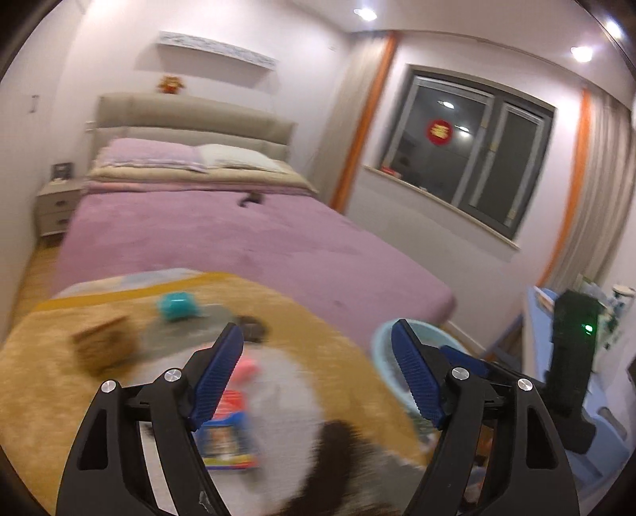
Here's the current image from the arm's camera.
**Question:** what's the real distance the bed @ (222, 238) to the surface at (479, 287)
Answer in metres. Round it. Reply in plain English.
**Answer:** approx 1.8 m

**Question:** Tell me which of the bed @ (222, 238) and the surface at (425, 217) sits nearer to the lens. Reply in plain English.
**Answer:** The bed @ (222, 238) is the nearer one.

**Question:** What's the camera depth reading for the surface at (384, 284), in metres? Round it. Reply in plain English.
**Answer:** Approximately 1.0 m.

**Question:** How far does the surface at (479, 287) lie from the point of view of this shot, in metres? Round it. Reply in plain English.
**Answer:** The surface at (479, 287) sits about 1.6 m away.

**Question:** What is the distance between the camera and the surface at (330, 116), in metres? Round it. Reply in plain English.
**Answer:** The depth is 2.4 m.

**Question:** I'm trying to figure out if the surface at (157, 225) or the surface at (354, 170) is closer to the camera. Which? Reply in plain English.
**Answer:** The surface at (157, 225).

